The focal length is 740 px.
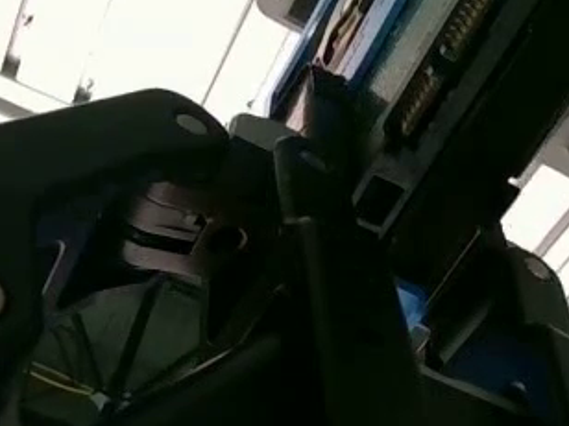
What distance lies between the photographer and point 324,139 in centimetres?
13.3

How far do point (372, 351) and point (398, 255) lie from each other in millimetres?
50

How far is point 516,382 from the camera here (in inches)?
4.12

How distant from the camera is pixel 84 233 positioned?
9.8 centimetres

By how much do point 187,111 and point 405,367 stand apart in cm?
5.5

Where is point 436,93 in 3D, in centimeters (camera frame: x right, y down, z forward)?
(2.5, -2.0, 11.8)

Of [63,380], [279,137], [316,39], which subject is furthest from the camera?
[63,380]

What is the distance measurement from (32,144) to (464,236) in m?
0.072

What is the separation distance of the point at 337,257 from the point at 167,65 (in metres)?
0.319

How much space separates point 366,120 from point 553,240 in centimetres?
33.4

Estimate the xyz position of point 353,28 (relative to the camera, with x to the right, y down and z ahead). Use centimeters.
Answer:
(1.7, -4.5, 17.8)

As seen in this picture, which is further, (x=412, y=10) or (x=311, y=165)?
(x=412, y=10)

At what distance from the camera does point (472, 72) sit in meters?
0.115

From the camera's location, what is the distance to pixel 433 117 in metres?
0.121

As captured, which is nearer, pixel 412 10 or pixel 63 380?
pixel 412 10

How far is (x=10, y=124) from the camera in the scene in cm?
9.4

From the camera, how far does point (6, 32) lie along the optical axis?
39.0cm

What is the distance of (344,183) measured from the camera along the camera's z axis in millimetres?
114

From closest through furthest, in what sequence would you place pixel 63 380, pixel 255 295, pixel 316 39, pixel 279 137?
pixel 255 295
pixel 279 137
pixel 316 39
pixel 63 380

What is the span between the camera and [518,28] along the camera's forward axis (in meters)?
0.109

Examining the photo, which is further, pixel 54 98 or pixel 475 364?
pixel 54 98

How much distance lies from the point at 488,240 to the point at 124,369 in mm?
1304

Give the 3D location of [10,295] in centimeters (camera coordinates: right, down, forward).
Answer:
(-2.6, 0.8, 7.3)
